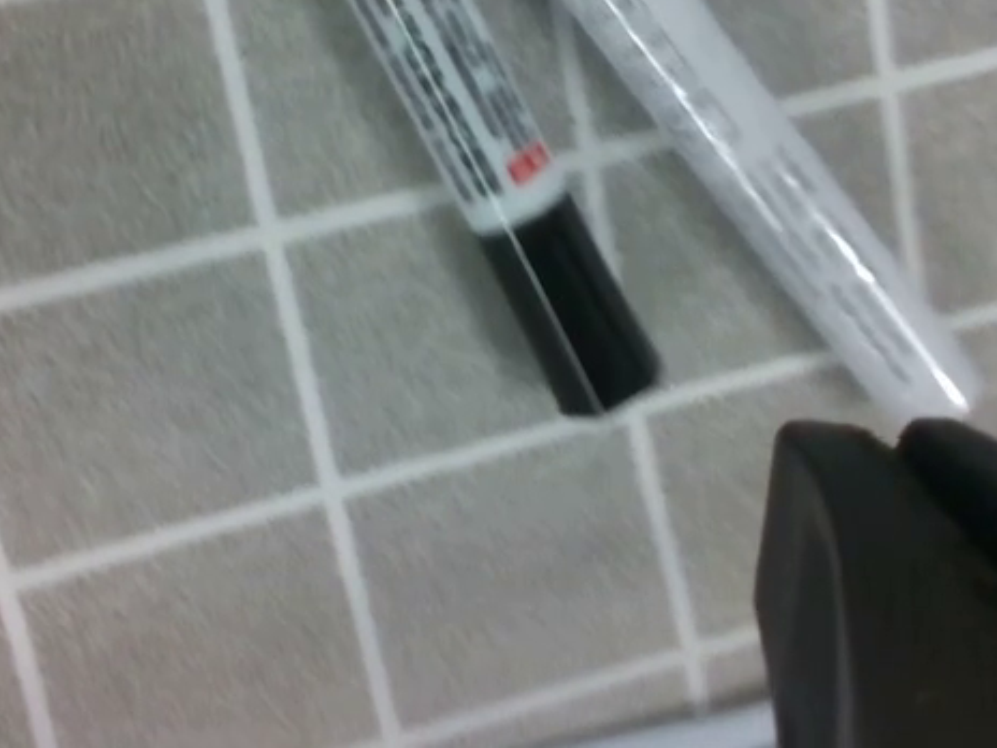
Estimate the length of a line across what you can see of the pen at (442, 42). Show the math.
Actual span ≈ 1.4 cm
Edge pixels: (387, 72), (484, 21)
Span in pixels = √((484 − 387)² + (72 − 21)²) = 110 px
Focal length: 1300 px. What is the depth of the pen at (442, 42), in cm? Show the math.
Depth = focal length × actual span / span in pixels = 1300 × 1.4 / 110 = 16.5 cm
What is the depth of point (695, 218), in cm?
19.4
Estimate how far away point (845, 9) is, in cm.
19.2
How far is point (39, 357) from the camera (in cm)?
17.9
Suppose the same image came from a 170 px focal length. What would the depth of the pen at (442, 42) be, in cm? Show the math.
Depth = focal length × actual span / span in pixels = 170 × 1.4 / 110 = 2.2 cm
